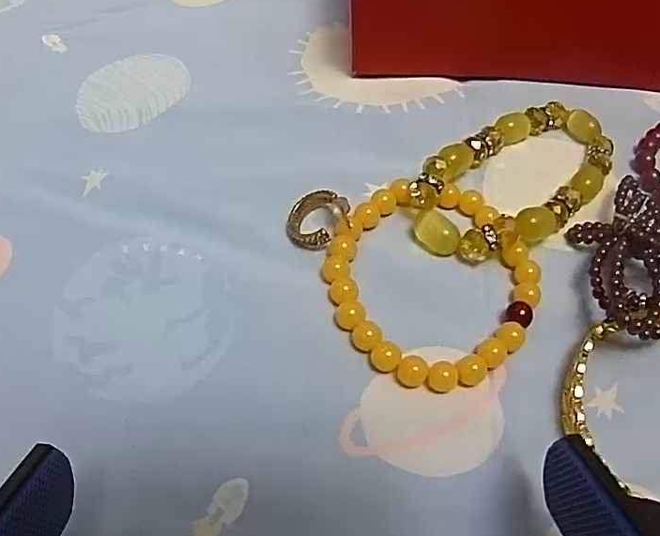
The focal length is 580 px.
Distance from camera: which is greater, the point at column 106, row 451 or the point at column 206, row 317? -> The point at column 206, row 317.
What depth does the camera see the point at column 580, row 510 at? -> 3.7in.
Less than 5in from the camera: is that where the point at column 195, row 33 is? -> Nope.
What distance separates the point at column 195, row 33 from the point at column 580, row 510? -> 8.8in.
